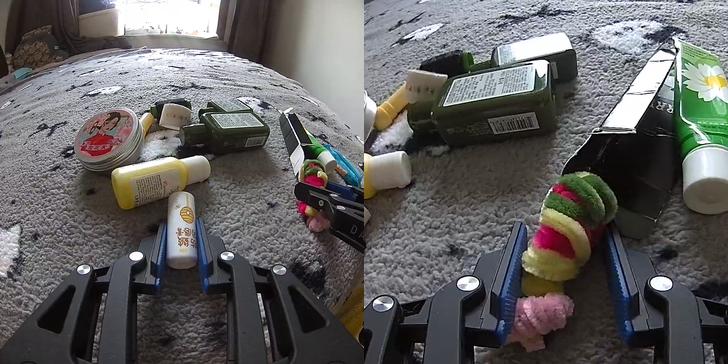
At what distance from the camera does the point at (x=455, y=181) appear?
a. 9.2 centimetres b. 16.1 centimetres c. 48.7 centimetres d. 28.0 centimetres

b

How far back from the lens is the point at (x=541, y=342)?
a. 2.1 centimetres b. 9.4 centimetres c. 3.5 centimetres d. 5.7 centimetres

b

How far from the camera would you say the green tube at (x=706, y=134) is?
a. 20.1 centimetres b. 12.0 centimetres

b

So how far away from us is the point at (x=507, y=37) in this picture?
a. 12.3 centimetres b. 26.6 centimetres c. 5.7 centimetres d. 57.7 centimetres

b

